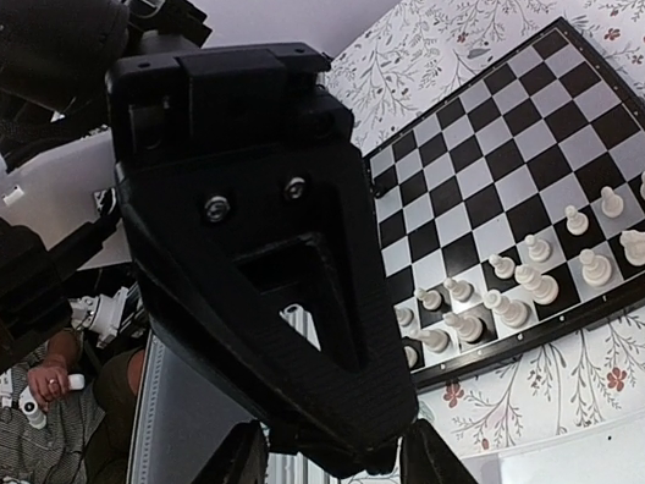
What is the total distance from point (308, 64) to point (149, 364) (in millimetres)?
841

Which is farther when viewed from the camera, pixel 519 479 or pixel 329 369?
pixel 519 479

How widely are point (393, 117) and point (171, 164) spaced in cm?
43.6

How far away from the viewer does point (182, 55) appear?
3.88 inches

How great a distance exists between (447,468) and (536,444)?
0.214 m

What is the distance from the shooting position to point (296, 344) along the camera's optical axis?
0.088 metres

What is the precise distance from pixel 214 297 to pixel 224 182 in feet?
0.099

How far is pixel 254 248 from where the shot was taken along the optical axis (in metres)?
0.105

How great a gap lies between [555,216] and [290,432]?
0.255 metres

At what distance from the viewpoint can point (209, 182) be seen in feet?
0.328

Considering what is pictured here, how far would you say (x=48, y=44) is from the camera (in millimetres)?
115

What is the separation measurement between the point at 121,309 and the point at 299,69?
1.110 m

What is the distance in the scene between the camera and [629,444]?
0.180 metres

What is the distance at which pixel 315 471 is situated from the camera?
0.357 metres

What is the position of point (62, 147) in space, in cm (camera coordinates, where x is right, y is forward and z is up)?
(-8.0, 10.9, 2.8)

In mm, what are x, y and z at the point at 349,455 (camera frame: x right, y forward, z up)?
(6, 80, -45)

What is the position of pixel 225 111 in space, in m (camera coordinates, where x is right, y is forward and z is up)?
(-0.025, 0.102, 0.033)

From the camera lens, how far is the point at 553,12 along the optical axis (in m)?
0.347

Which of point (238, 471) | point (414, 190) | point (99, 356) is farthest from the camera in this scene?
point (99, 356)

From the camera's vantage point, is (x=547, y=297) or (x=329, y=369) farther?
(x=547, y=297)

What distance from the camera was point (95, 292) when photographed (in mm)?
1070

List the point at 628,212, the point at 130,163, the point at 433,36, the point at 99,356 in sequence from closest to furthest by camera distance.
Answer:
the point at 130,163, the point at 628,212, the point at 433,36, the point at 99,356

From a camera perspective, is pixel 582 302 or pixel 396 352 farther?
pixel 582 302
